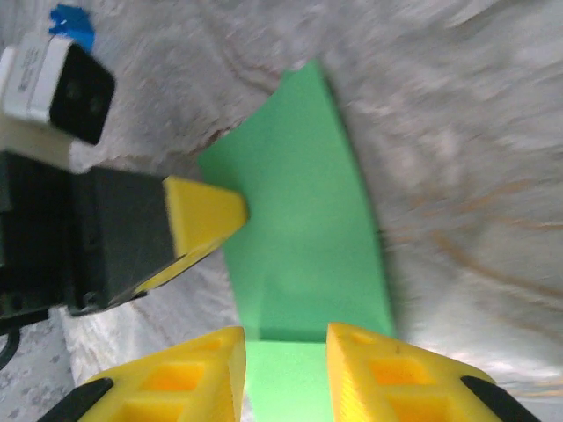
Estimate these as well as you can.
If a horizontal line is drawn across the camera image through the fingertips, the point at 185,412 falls below it.
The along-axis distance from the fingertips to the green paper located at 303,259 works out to 5.6 cm.
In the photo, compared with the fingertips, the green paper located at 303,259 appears higher.
